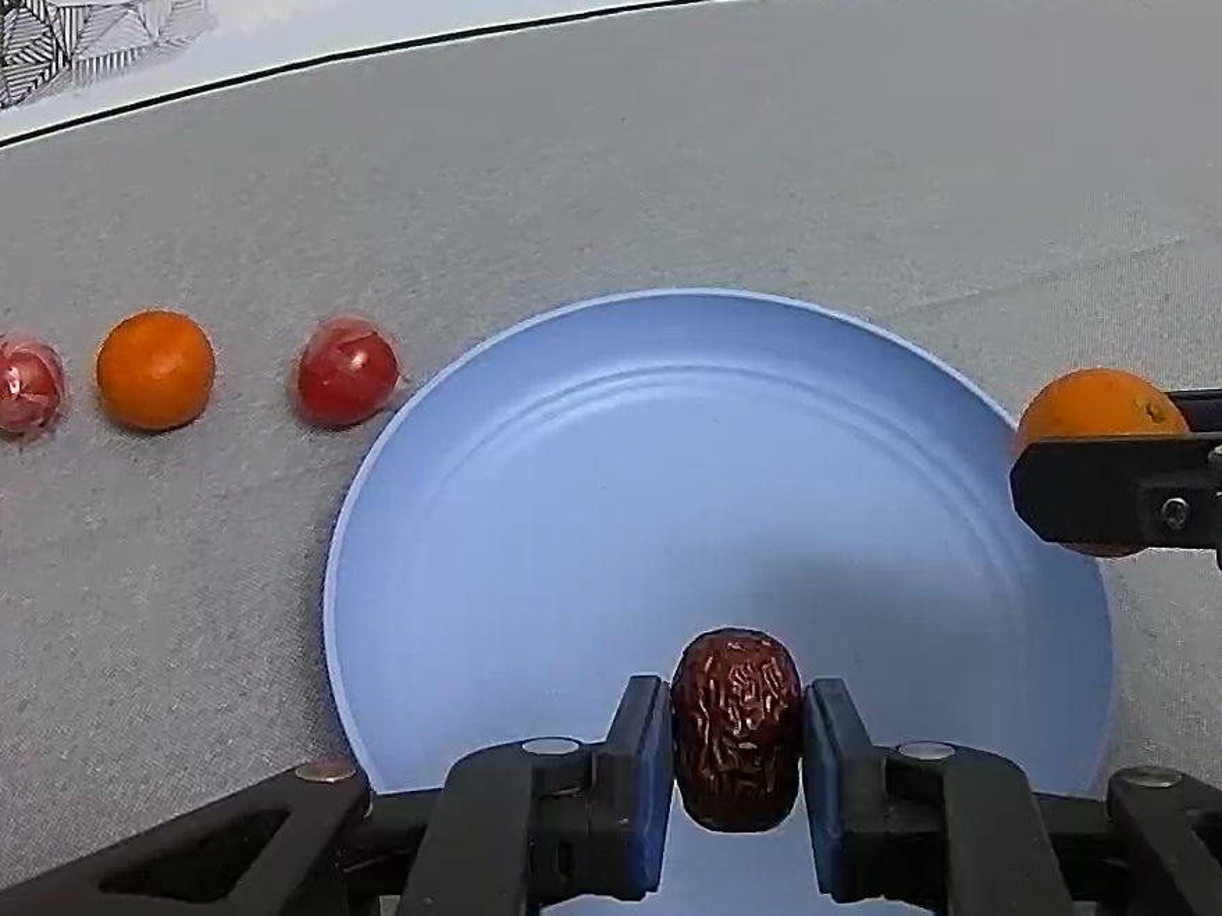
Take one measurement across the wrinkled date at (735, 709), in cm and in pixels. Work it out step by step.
Actual size ≈ 2.9 cm
Endpoints: (735, 627), (735, 833)
Apparent size = 833 - 627 = 206 px
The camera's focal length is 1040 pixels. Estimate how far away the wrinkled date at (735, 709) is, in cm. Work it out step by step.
Depth = focal length * actual size / apparent size = 1040 * 2.9 / 206 = 14.6 cm
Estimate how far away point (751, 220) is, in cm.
37.3
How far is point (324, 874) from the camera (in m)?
0.078
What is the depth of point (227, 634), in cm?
24.3
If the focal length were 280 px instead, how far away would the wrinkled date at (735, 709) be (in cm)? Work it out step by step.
Depth = focal length * actual size / apparent size = 280 * 2.9 / 206 = 3.9 cm
